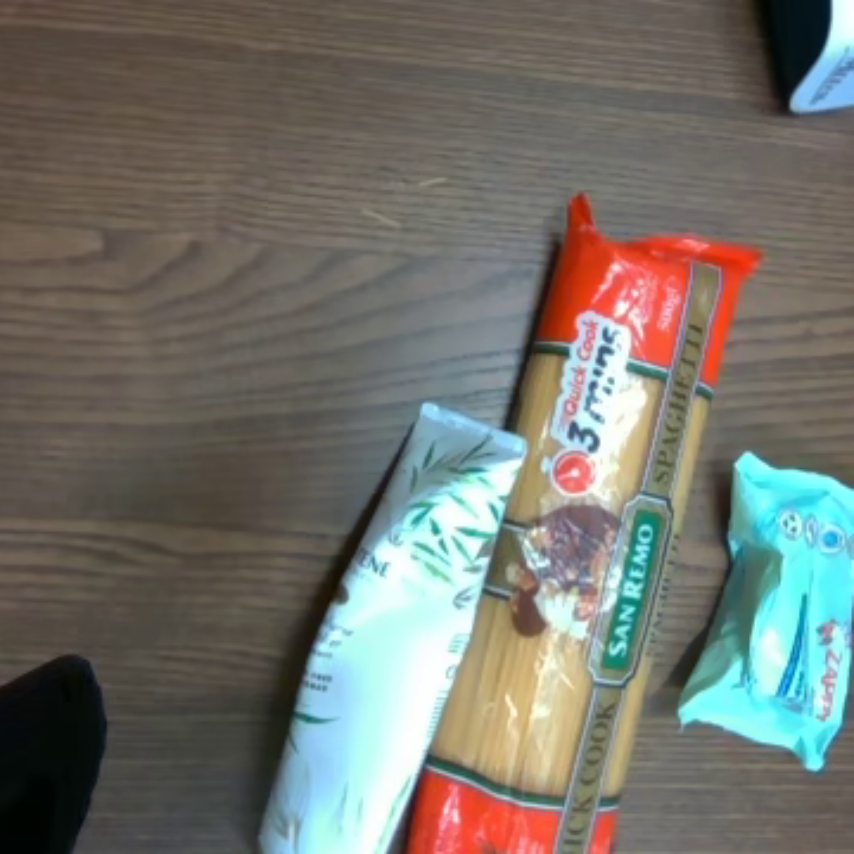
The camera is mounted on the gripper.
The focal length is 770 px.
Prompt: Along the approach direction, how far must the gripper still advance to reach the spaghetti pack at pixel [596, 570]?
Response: 18.8 cm

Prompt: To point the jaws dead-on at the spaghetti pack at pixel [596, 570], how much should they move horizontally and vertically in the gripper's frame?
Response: right: 4.0 cm, down: 11.9 cm

